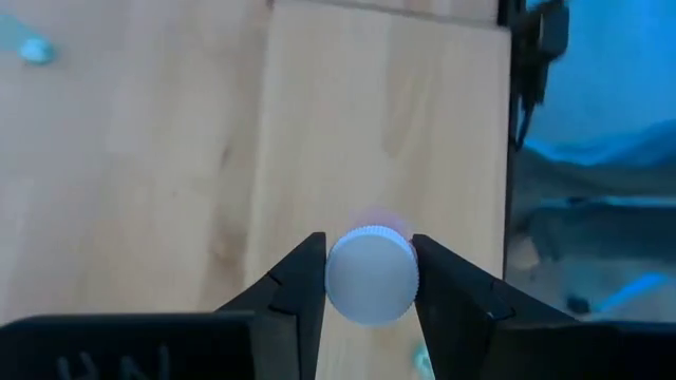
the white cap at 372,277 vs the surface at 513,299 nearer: surface at 513,299
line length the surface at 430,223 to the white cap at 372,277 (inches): 7.1
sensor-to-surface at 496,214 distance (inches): 10.7
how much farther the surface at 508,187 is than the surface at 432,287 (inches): 7.7
